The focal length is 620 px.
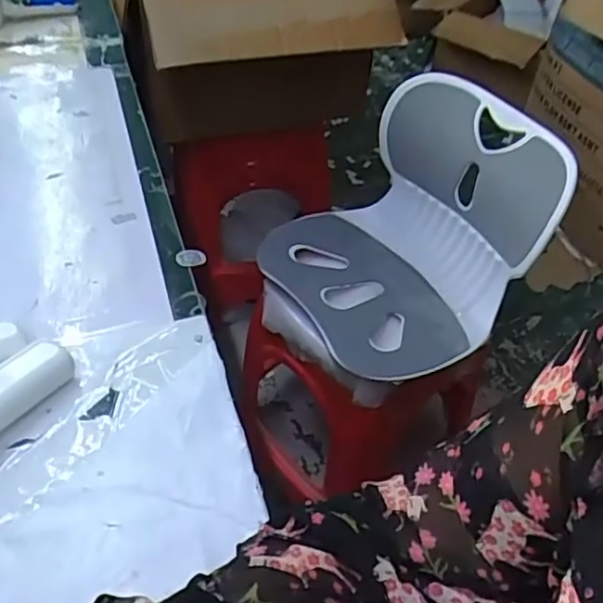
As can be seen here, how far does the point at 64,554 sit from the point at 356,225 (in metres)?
0.73

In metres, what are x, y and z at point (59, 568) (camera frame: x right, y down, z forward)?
(-0.145, 0.160, 0.373)

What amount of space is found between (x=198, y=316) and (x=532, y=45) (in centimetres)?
182.1

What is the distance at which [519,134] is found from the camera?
800 millimetres

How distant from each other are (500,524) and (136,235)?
422mm

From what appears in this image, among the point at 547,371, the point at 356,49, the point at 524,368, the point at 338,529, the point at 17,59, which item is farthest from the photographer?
the point at 524,368

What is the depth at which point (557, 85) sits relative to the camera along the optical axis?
1.54 meters

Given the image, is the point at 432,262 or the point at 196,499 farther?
the point at 432,262

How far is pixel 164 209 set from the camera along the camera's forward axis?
0.61 meters

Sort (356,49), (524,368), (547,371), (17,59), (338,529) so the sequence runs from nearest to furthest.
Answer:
1. (547,371)
2. (338,529)
3. (17,59)
4. (356,49)
5. (524,368)

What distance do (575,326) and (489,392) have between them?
344 mm

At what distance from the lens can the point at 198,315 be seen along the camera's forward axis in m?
0.53

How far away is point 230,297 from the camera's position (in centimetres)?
138.8

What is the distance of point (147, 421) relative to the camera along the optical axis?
448mm

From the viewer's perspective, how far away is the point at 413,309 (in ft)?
2.91

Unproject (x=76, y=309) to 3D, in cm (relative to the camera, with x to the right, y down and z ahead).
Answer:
(-18.9, 0.7, 52.2)

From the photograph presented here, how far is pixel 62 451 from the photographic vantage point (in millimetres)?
431

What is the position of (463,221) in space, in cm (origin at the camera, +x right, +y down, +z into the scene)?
(23.6, -11.7, 90.4)

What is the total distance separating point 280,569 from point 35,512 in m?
0.18

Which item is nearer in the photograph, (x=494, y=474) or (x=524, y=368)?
(x=494, y=474)

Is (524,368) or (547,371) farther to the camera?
(524,368)

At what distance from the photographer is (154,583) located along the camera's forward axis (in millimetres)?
370

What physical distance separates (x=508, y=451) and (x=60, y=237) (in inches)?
17.98
